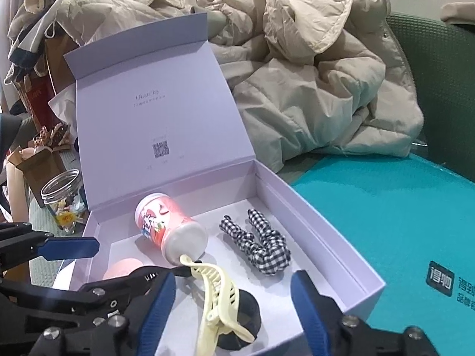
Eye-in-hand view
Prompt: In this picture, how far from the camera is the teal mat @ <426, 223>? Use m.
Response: about 0.236 meters

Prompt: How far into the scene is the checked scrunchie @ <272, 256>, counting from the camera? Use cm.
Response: about 19.4 centimeters

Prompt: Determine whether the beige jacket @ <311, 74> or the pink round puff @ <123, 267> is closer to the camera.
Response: the pink round puff

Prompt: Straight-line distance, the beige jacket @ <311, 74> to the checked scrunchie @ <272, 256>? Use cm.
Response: about 30.6 centimeters

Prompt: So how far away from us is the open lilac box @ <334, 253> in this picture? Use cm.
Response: about 17.6 centimeters

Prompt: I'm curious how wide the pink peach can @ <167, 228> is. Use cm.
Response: about 4.2 centimeters

